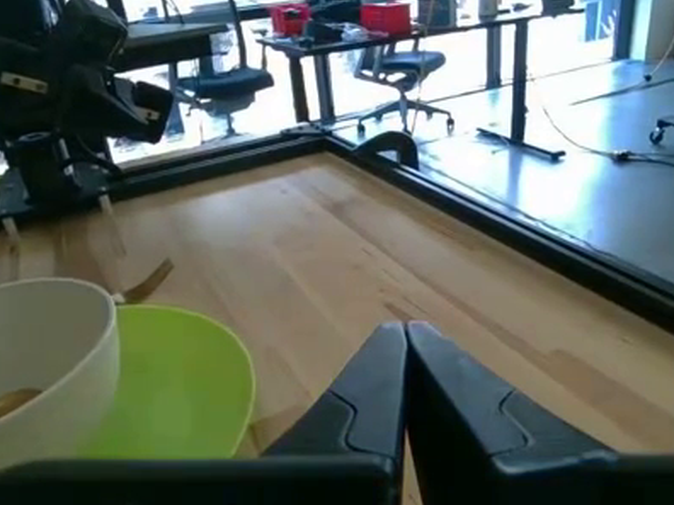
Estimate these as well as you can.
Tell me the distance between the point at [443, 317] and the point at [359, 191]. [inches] approx. 11.4 inches
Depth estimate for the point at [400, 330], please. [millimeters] approx. 99 millimeters
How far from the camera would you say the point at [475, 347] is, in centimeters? approx. 38.6 centimeters
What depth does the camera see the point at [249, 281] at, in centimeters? approx. 50.4 centimeters
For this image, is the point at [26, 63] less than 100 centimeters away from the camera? yes
